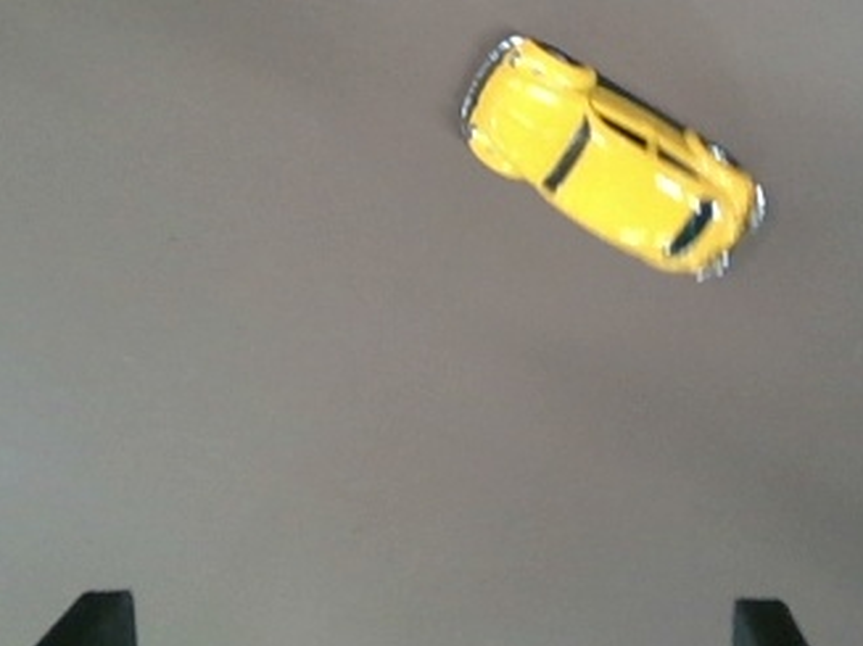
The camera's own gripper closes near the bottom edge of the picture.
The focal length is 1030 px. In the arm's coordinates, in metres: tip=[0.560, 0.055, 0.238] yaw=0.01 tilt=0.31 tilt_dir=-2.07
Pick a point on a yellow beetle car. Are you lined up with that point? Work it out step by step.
Yellow beetle car: pixel (637, 177)
Where the gripper would land: (564, 199)
Offset right in the picture ≈ 0.024 m
Offset up in the picture ≈ 0.010 m
Picture right, in the arm's axes = (cos(yaw), sin(yaw)) = (cos(0.01), sin(0.01)) = (1.000, 0.010)
Picture up, in the arm's axes = (-sin(yaw), cos(yaw)) = (-0.010, 1.000)
Move = offset right × picture right + offset up × picture up = 0.024 × (1.000, 0.010) + 0.010 × (-0.010, 1.000) = (0.024, 0.010) m
Goal = tip + move = (0.560, 0.055) + (0.024, 0.010) = (0.584, 0.065) m
Distance to move = √(0.024² + 0.010²) = 0.026 m
Lined up (within 0.02 m)? 0.026 ≥ 0.02, so no
